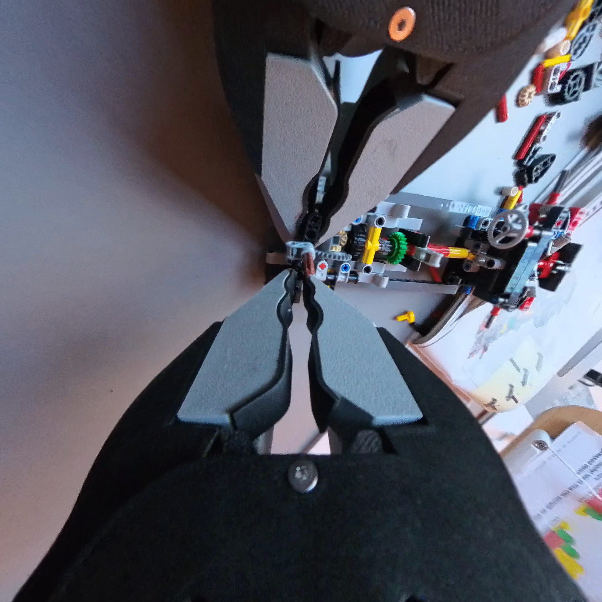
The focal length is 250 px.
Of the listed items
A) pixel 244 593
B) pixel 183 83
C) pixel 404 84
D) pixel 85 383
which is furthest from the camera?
pixel 85 383

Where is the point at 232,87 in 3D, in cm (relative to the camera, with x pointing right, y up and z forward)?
(-2.1, 6.5, 7.8)

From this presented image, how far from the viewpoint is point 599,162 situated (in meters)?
0.222

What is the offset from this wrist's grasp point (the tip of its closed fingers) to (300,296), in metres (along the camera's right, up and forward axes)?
(0.000, -0.011, 0.000)

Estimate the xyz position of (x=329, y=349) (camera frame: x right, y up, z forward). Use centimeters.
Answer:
(1.0, -1.6, 8.5)

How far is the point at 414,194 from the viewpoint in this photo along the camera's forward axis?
18.1 cm

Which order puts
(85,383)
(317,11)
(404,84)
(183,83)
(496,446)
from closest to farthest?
(317,11)
(404,84)
(183,83)
(85,383)
(496,446)

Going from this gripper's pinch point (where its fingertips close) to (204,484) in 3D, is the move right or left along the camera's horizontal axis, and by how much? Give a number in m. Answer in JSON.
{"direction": "left", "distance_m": 0.018}

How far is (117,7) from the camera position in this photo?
0.108 meters

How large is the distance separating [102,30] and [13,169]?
7.5 cm

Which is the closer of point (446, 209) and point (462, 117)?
point (462, 117)

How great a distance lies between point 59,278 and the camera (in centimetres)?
14.4

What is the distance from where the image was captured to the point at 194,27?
0.386ft

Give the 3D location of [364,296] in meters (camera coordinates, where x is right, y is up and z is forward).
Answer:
(0.056, 0.004, 0.221)

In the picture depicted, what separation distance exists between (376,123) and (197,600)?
0.411 feet

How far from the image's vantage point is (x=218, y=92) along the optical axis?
131 mm

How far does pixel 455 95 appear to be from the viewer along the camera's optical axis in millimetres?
83

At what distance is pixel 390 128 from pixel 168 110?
111 millimetres

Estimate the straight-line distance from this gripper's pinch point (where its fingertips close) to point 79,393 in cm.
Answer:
17.5

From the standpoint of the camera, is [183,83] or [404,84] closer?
[404,84]

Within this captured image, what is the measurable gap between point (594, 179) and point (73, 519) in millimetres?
390

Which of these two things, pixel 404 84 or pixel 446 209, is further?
pixel 446 209

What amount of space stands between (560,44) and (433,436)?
0.892 feet

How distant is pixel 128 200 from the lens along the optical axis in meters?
0.139

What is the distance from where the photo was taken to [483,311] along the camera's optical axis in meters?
0.253

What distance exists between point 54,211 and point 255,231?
0.340ft

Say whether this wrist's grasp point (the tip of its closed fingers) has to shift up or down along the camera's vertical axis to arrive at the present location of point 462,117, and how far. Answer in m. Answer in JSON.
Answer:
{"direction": "up", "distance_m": 0.050}
